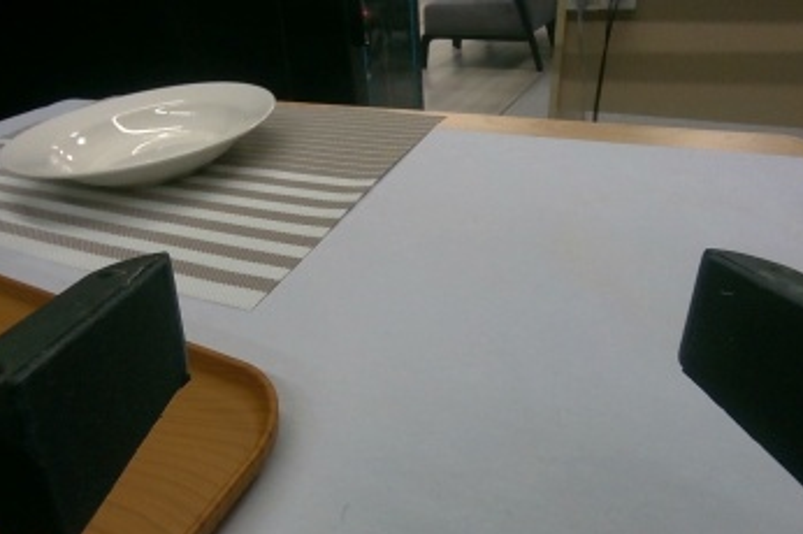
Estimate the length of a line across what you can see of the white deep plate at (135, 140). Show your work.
True size ≈ 19.4 cm
Opposite edges: (4, 166), (270, 113)
Apparent size = √((270 - 4)² + (166 - 113)²) = 271 px
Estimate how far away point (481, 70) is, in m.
3.25
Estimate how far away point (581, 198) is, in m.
0.32
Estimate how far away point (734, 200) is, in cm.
30.0
